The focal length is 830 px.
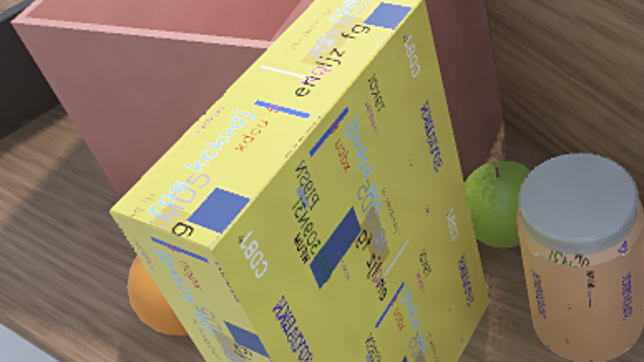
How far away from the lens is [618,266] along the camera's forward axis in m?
0.486

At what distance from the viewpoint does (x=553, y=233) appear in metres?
0.479

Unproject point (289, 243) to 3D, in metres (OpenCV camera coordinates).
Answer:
(-0.014, 0.028, 0.385)

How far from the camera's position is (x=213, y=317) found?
40.0 centimetres

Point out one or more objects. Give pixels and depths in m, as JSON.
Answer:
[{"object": "jar", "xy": [583, 256], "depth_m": 0.481}, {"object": "box", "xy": [322, 243], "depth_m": 0.408}]

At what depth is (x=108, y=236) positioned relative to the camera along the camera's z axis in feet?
2.551

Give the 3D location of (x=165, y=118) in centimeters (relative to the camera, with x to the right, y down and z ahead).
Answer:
(-11.7, -4.8, 64.4)

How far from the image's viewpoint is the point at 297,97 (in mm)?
394

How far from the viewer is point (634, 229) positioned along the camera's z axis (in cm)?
48.4

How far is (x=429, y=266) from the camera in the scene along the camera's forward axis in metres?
0.514

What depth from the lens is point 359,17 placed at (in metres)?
0.426
